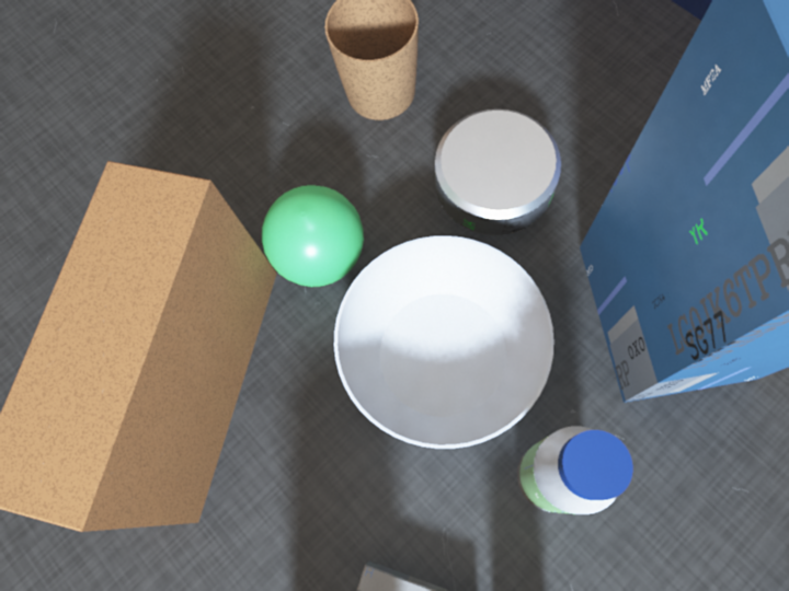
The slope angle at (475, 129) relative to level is 0 degrees.
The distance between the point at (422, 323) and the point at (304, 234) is 10.0 cm.
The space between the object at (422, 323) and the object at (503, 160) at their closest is 2.9 cm.
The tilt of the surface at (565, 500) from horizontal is 72 degrees.
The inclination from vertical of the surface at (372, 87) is 4 degrees.
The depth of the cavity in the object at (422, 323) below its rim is 4.4 cm.
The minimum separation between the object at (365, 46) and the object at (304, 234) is 8.0 cm.
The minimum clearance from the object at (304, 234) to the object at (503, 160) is 5.9 cm.
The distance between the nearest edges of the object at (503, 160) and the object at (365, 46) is 4.7 cm.
